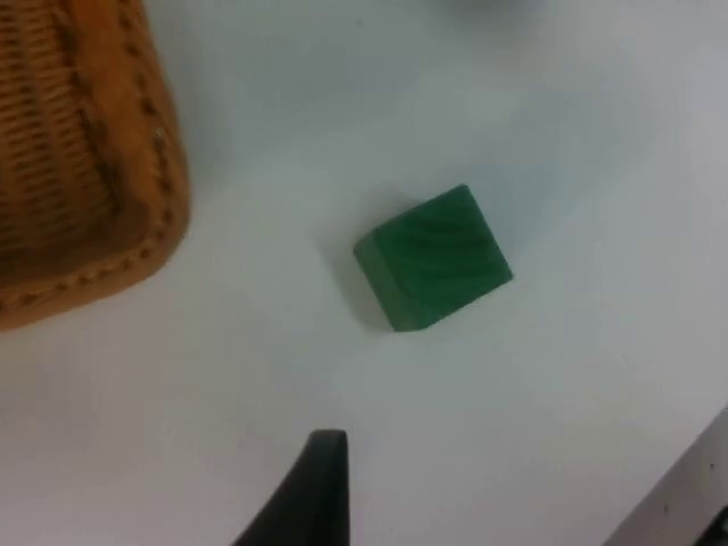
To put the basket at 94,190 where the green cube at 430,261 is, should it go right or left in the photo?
right
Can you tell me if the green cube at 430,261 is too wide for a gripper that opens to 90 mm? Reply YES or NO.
NO
